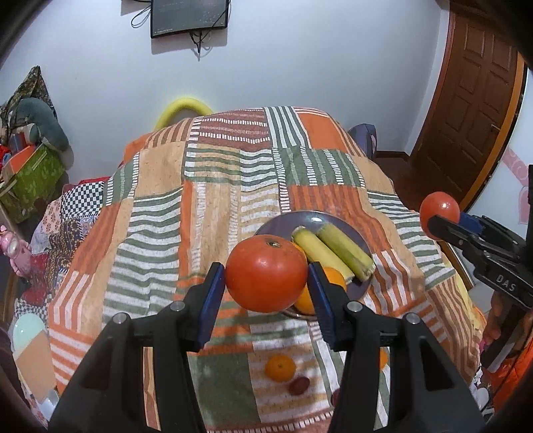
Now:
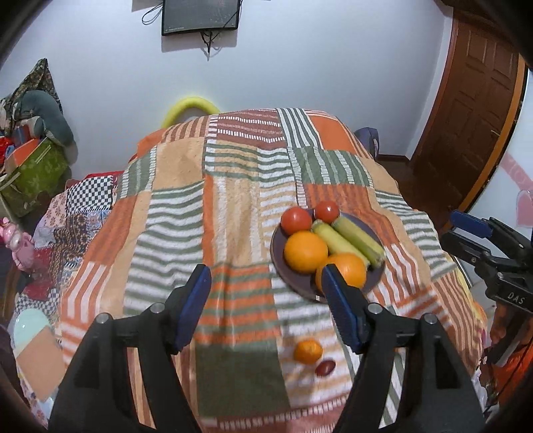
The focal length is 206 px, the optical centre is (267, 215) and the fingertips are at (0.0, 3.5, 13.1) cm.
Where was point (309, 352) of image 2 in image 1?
[281, 370]
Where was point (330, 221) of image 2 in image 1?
[313, 226]
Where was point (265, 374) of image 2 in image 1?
[237, 388]
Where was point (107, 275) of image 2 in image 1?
[89, 284]
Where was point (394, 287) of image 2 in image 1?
[382, 299]
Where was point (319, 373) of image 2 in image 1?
[292, 391]
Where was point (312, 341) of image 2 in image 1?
[285, 358]
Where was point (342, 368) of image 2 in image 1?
[317, 386]
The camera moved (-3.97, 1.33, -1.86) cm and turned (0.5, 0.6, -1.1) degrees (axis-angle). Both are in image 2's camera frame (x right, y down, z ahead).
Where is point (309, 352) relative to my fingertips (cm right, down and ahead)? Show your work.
In image 1: (281, 370)
Lens distortion: too large to triangulate
Estimated depth ≈ 19.4 cm
Right of the camera ≈ 4.8 cm
Down from the camera ≈ 15.8 cm
From the fingertips = (right, down, depth) - fingertips = (4.8, 15.8, 19.4) - (0.0, 3.5, 13.1) = (4.8, 12.3, 6.3) cm
Between the fingers? no
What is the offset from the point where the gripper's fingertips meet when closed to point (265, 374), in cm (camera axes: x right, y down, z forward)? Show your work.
In image 1: (237, 388)
Lens distortion: too large to triangulate
Estimated depth ≈ 19.0 cm
Right of the camera ≈ -0.2 cm
Down from the camera ≈ 19.0 cm
From the fingertips = (right, down, depth) - fingertips = (-0.2, 19.0, 19.0) - (0.0, 3.5, 13.1) = (-0.2, 15.5, 5.9) cm
Between the fingers? no
